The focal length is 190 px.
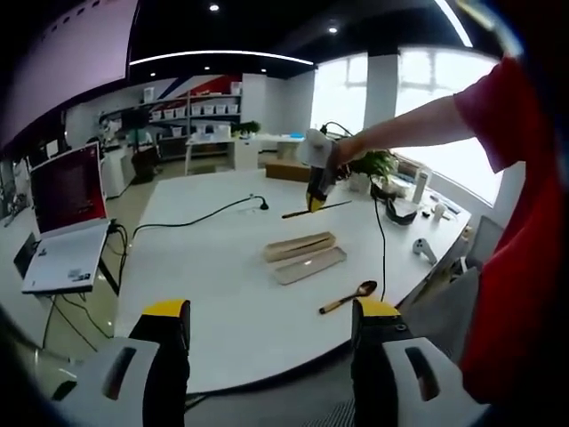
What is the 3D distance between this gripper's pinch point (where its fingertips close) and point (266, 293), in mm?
328

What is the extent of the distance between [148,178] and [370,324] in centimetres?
468.7

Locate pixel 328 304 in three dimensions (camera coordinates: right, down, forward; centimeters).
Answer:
(11.9, 21.0, 39.8)

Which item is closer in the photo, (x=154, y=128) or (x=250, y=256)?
(x=250, y=256)

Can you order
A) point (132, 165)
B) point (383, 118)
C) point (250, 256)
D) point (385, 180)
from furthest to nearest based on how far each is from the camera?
point (132, 165) → point (383, 118) → point (385, 180) → point (250, 256)

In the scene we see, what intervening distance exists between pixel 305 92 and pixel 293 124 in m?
1.120

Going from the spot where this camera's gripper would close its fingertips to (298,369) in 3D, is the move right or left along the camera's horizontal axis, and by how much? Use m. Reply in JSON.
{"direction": "right", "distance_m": 0.041}

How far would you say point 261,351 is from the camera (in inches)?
11.41

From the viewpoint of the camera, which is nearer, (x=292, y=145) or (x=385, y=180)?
(x=385, y=180)

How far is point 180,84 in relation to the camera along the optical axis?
4.225 metres

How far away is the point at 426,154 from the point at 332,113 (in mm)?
2384

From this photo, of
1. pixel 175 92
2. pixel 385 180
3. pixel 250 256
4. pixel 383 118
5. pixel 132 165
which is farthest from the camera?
pixel 175 92

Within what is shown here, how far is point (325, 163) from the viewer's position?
1.192ft

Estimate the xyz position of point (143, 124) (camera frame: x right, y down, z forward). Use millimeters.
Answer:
(-2904, -1960, 2939)

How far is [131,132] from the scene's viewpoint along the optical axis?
285.1 cm

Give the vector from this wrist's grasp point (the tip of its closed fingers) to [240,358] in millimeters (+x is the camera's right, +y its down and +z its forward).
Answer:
(-68, 216, 149)

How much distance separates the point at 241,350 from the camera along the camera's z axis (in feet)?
0.947

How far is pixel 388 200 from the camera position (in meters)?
0.815

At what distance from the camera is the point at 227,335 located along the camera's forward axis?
1.025ft

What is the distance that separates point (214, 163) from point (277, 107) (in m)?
2.935

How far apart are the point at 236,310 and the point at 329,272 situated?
0.270 meters

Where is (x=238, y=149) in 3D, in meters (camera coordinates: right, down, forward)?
(-0.659, -1.104, 2.977)

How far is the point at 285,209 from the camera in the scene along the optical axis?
2.636ft

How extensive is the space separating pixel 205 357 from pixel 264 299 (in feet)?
0.631

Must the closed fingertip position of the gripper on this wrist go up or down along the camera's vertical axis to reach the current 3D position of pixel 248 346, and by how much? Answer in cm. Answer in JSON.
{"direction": "down", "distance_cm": 20.3}

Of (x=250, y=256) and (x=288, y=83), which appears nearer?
(x=250, y=256)

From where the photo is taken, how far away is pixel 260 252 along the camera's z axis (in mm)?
553
